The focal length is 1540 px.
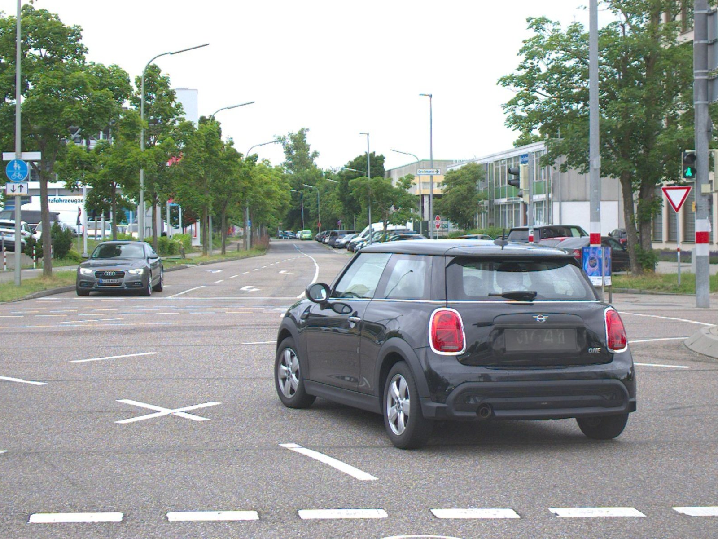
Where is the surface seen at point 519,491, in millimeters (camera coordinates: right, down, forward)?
(943, 1293, 9033)

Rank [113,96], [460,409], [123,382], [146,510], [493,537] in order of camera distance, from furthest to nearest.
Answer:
[113,96], [123,382], [460,409], [146,510], [493,537]

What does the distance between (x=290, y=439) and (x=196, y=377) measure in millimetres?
4444

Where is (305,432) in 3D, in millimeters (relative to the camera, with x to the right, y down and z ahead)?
(-400, 1202, 11449)

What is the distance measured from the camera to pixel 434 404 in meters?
10.1

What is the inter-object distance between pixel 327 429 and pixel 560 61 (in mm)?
34609

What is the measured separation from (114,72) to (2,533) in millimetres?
37915

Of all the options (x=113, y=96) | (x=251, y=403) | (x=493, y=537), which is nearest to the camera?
(x=493, y=537)

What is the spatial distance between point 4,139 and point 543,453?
117 feet

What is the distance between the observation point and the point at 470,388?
32.3 feet

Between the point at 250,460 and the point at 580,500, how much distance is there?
2375 millimetres

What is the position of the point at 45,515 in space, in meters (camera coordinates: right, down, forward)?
(-1.70, 1.32, 8.29)

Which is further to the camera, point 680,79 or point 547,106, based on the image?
point 547,106

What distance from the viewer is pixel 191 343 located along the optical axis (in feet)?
63.0

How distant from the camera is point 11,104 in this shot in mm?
42287

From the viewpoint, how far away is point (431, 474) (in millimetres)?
9553

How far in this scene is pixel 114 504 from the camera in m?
8.61

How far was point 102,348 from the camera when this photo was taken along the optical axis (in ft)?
60.6

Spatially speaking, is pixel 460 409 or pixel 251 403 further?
pixel 251 403

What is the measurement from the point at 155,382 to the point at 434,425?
525 cm

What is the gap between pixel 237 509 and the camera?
8358 mm

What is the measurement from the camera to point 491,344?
9970 millimetres

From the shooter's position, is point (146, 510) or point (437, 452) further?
point (437, 452)
